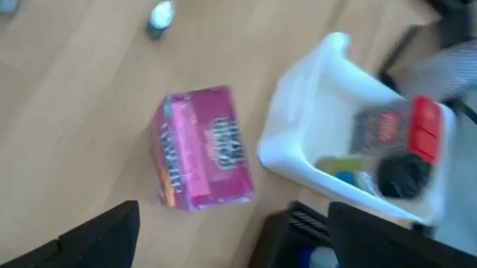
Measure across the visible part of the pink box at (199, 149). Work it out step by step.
Actual size: about 6.7 cm
Edge pixels: (189, 92), (209, 206)
Apparent size = sqrt((209 - 189)^2 + (206 - 92)^2) = 116 px
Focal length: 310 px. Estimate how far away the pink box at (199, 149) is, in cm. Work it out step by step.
Depth = focal length * actual size / apparent size = 310 * 6.7 / 116 = 17.9 cm
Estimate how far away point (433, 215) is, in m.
0.316
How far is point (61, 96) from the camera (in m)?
0.263
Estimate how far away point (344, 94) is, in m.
0.378
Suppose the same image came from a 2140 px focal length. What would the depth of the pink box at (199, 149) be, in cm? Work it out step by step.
Depth = focal length * actual size / apparent size = 2140 * 6.7 / 116 = 123.6 cm
